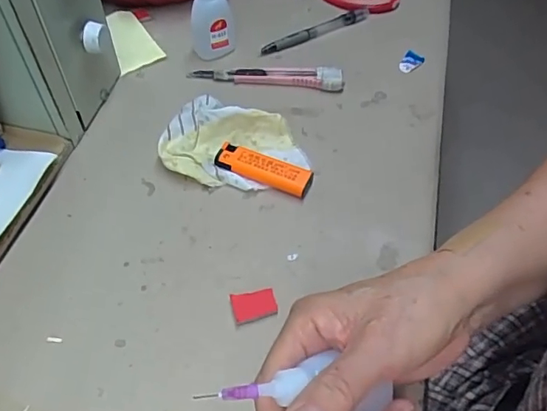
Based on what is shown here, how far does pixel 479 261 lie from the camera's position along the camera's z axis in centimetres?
27.4

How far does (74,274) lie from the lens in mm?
365

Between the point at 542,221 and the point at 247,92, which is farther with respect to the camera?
the point at 247,92

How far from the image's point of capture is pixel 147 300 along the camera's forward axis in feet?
1.160

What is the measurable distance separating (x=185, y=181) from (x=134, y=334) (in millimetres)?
131

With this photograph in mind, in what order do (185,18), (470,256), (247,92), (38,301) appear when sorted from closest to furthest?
1. (470,256)
2. (38,301)
3. (247,92)
4. (185,18)

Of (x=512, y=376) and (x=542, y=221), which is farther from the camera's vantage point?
(x=512, y=376)

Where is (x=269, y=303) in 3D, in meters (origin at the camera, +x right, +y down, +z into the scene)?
(-0.003, 0.066, 0.348)

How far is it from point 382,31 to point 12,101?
0.388m

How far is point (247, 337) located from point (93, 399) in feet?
0.334

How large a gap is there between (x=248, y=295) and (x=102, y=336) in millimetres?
100

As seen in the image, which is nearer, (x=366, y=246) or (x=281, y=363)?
(x=281, y=363)

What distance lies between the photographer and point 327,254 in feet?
1.238

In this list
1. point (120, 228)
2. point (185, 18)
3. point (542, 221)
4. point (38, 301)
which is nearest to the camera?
point (542, 221)

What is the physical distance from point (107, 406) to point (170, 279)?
0.300 feet

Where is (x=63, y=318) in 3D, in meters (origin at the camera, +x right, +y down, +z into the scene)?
(-0.143, 0.077, 0.343)

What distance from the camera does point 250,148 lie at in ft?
1.428

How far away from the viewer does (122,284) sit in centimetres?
36.1

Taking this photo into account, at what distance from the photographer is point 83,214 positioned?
39.9cm

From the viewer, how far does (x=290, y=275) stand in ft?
1.197

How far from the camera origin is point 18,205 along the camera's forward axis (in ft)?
1.246

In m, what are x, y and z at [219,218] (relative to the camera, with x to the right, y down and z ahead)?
(-0.042, 0.010, 0.395)

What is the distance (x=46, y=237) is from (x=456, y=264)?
0.960 ft
